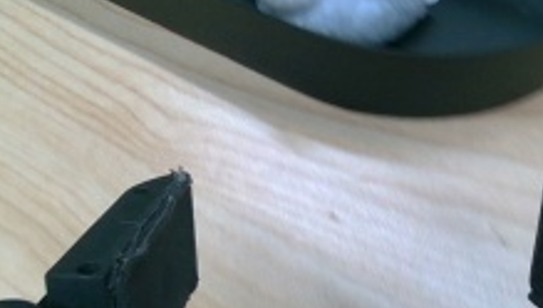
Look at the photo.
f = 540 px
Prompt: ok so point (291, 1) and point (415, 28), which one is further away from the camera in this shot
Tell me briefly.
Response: Point (415, 28) is the farther one.

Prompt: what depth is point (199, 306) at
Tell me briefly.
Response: Depth: 14.3 centimetres.

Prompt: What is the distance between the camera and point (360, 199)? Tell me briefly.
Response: 15.5 centimetres, roughly.

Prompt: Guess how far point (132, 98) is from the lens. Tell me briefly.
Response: It's 18.5 centimetres away.

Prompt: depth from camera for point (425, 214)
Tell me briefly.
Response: Estimated at 15.1 centimetres.

